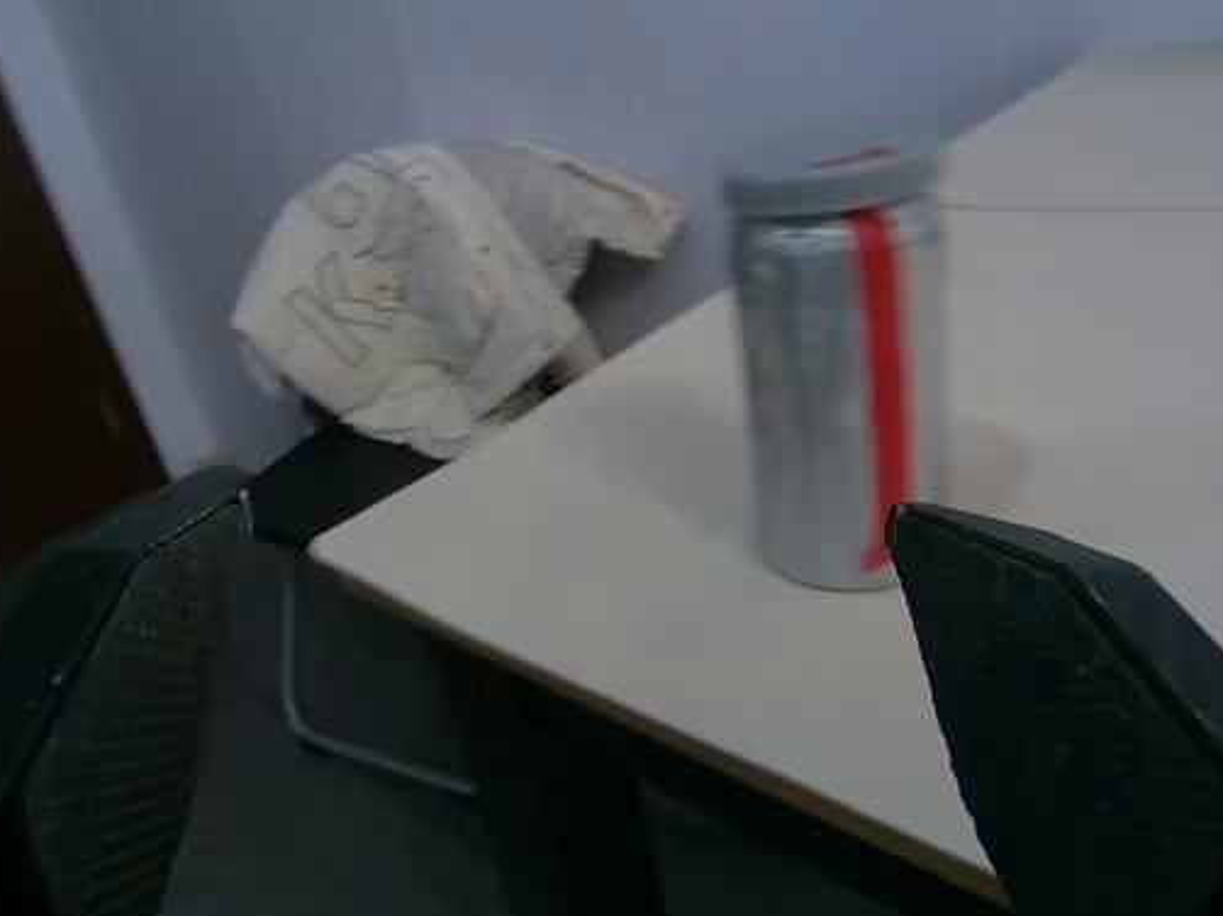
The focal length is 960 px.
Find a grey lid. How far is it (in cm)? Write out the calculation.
Position in the image: (766, 186)
Edge pixels: (724, 185), (938, 175)
Span in the image = √((938 − 724)² + (185 − 175)²) = 214 px
Real span ≈ 5.4 cm
Depth = focal length × real span / span in the image = 960 × 5.4 / 214 = 24.2 cm
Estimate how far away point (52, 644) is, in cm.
6.6
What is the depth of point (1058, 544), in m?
0.079
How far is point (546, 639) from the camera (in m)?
0.303
